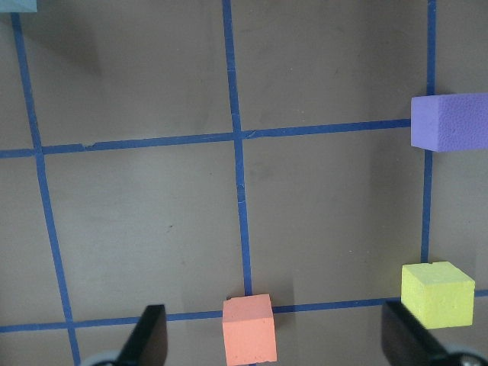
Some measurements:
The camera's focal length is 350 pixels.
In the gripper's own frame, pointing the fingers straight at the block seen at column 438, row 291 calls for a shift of 21.3 cm right and 9.8 cm down.
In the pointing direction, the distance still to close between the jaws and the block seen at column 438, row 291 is 24.7 cm.
